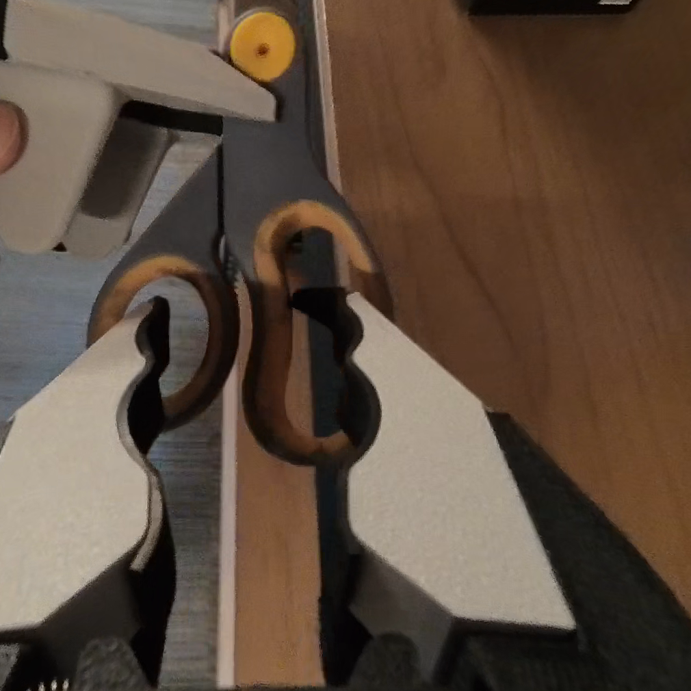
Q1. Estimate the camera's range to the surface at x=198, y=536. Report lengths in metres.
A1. 1.219 metres

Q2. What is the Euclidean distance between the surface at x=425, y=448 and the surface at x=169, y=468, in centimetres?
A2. 128.7 centimetres

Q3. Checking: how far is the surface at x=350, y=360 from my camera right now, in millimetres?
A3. 109 millimetres

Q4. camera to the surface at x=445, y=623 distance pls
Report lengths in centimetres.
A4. 6.6 centimetres

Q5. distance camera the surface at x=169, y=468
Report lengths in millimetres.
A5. 1264 millimetres

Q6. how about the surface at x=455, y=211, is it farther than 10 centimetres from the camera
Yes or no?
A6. Yes

